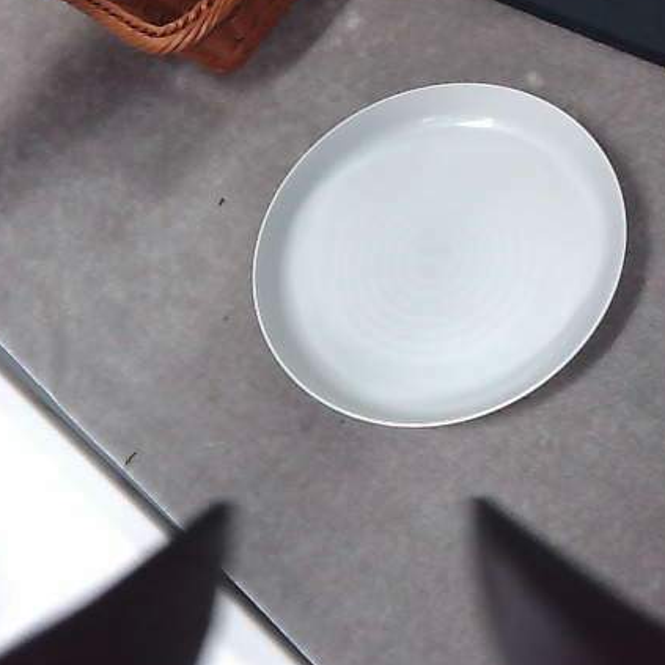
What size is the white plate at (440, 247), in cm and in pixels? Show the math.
Physical size ≈ 18.4 cm
Edge pixels: (304, 389), (572, 121)
Size in pixels = √((572 − 304)² + (389 − 121)²) = 379 px
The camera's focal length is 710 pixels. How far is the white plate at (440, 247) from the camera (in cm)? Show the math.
Depth = focal length × physical size ÷ size in pixels = 710 × 18.4 ÷ 379 = 34.5 cm
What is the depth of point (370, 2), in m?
0.43
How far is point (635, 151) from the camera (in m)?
0.35
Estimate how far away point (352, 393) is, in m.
0.35
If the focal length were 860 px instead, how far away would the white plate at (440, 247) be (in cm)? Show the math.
Depth = focal length × physical size ÷ size in pixels = 860 × 18.4 ÷ 379 = 41.8 cm
